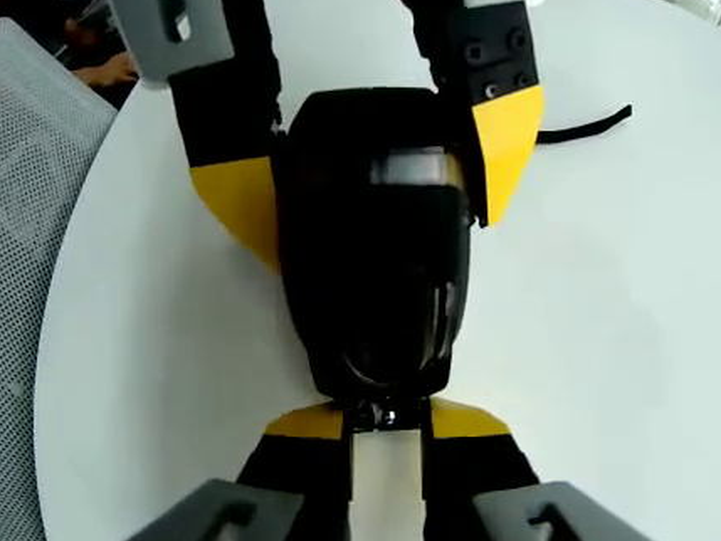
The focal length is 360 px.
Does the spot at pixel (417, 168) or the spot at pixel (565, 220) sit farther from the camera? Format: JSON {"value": "spot at pixel (565, 220)"}
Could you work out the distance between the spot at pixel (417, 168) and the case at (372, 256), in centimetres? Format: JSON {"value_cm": 2}
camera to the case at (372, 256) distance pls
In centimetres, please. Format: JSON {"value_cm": 8}
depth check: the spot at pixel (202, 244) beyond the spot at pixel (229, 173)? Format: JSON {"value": true}
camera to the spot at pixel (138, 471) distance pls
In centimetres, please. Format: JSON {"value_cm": 12}
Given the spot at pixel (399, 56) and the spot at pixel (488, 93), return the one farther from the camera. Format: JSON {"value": "spot at pixel (399, 56)"}
